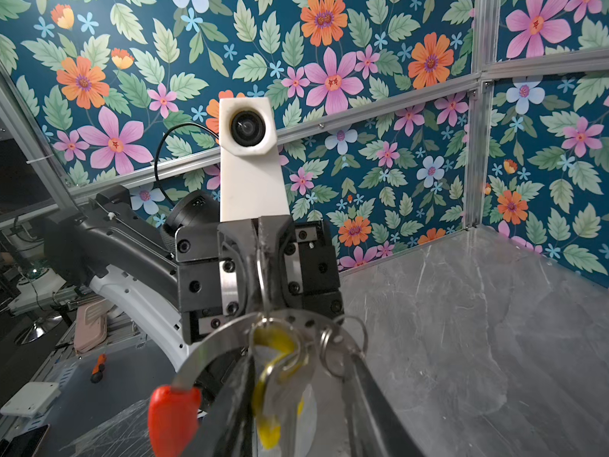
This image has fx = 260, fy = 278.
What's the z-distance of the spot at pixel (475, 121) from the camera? ~70.1 cm.
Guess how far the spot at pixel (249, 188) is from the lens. ~16.8 cm.
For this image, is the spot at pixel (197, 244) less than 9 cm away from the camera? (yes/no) No.
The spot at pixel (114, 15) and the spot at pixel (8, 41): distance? ~19.0 cm.
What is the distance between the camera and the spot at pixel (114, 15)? ~46.5 cm.
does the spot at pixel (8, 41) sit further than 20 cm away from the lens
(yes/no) Yes.
